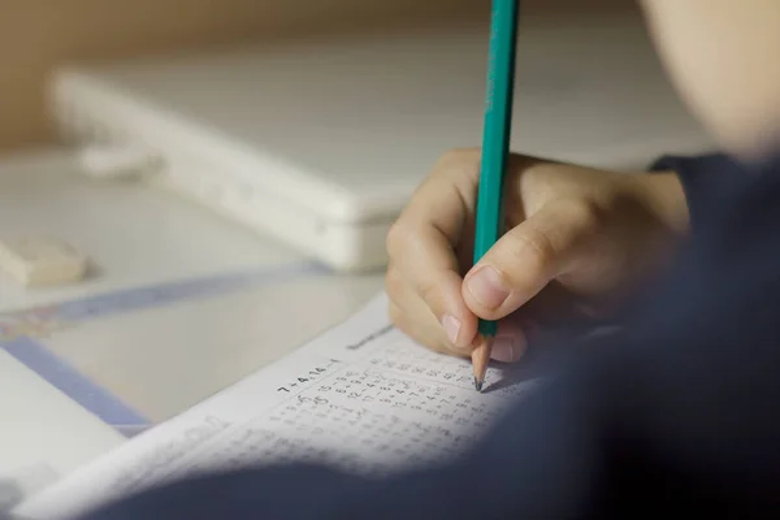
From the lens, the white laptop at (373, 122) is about 29.0 inches away.
